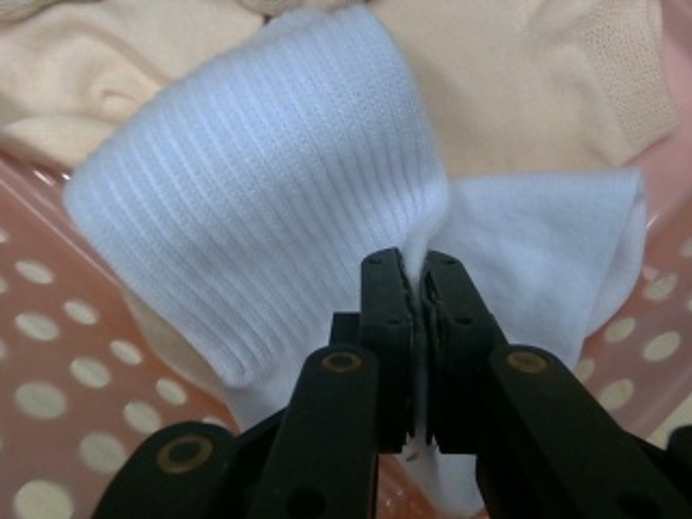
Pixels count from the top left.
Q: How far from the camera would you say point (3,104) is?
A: 5.1in
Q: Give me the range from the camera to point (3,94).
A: 5.1in
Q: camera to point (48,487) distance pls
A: 3.1in
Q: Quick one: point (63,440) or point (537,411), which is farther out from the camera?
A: Point (63,440)
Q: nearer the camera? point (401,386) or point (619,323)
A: Point (401,386)
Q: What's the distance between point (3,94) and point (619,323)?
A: 6.7in
